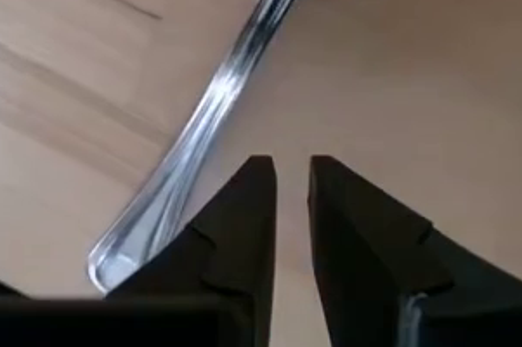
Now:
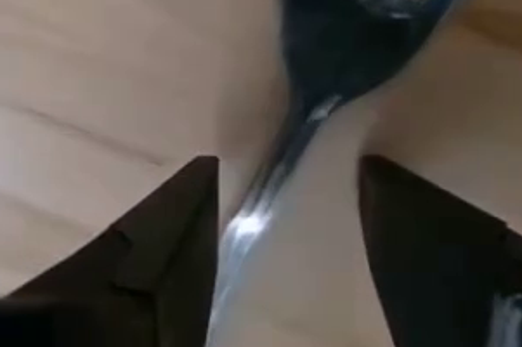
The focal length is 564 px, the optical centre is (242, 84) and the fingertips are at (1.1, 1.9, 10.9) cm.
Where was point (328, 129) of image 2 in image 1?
out of view
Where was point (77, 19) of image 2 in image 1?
out of view
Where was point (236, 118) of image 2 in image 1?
out of view
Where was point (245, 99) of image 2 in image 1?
out of view
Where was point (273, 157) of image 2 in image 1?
[256, 15]
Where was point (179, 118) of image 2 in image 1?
out of view
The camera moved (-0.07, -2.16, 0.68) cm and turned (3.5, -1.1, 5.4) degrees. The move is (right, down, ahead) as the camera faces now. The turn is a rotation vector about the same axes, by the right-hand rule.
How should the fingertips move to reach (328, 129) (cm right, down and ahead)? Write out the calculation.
In image 1: out of view, so can't triangulate
Estimated depth: about 10.4 cm
Right of the camera = (x - centre x) * depth / focal length = (328 - 242) * 10.4 / 564 = 1.6 cm
Down from the camera = (y - centre y) * depth / focal length = (129 - 84) * 10.4 / 564 = 0.8 cm
From the fingertips = (right, down, depth) - fingertips = (1.6, 0.8, 10.4) - (1.1, 1.9, 10.9) = (0.5, -1.1, -0.5) cm
Is that point where the fingertips would close? maybe
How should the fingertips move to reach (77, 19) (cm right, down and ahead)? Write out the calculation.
In image 1: out of view, so can't triangulate
Estimated depth: about 10.6 cm
Right of the camera = (x - centre x) * depth / focal length = (77 - 242) * 10.6 / 564 = -3.1 cm
Down from the camera = (y - centre y) * depth / focal length = (19 - 84) * 10.6 / 564 = -1.2 cm
From the fingertips = (right, down, depth) - fingertips = (-3.1, -1.2, 10.6) - (1.1, 1.9, 10.9) = (-4.2, -3.1, -0.3) cm
Is that point where the fingertips would close? no
